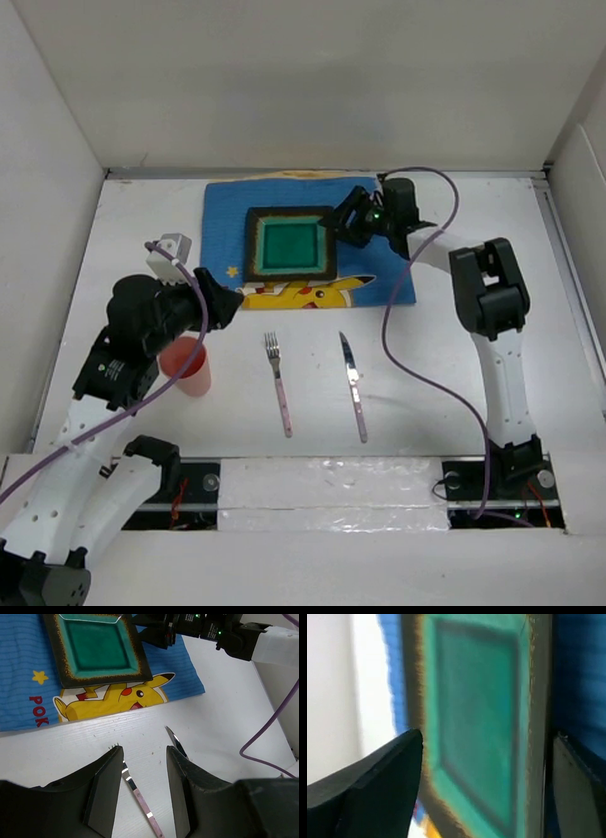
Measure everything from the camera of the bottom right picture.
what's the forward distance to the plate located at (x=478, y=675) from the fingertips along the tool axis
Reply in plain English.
5.0 centimeters more.
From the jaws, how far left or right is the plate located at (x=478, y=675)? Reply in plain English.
0.5 centimeters to the left, more or less.
